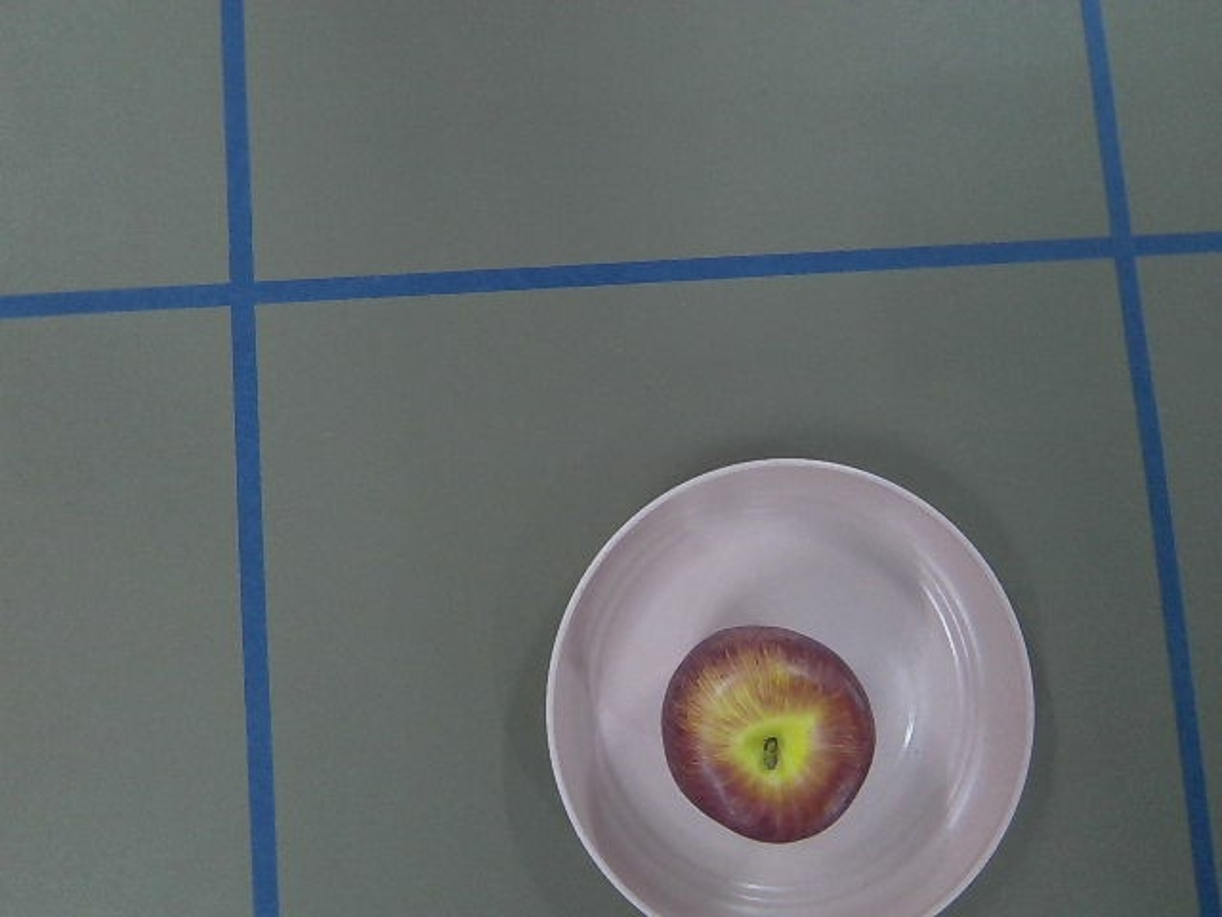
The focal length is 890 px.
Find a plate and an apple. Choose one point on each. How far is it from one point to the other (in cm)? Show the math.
Plate: pixel (821, 549), depth ~ 39.0 cm
Apple: pixel (766, 711), depth ~ 31.6 cm
Offset across the image ~ 6.3 cm
Depth offset = 39.0 - 31.6 = 7.4 cm
Distance = sqrt(offset across the image**2 + depth offset**2) = sqrt(6.3**2 + 7.4**2) = 9.7 cm
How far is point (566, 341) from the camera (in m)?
0.399
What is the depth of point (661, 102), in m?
0.412
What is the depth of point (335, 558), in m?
0.384
